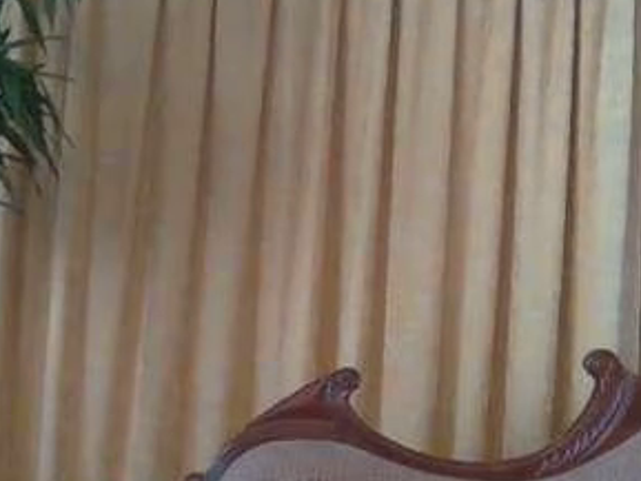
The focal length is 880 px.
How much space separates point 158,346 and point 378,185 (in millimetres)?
768

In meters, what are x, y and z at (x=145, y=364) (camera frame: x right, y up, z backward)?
(-0.498, -0.354, -2.444)

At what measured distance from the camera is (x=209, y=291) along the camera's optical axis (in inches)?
96.49

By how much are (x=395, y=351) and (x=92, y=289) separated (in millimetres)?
875

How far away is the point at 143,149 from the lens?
8.166ft

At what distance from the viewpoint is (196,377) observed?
2.433m

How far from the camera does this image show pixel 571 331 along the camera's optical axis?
2.365 metres

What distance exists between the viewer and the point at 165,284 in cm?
245.7

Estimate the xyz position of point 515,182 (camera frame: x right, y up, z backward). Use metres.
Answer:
(0.534, 0.156, -2.438)

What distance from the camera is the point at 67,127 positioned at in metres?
2.479

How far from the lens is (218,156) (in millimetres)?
2484

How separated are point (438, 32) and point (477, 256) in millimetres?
636

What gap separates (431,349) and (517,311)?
255mm

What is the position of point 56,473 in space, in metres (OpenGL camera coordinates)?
(-0.741, -0.654, -2.376)

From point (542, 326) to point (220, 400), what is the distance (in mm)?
905

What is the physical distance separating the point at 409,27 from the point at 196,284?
93.8cm

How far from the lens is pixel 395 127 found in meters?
2.475

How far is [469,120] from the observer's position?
2466mm
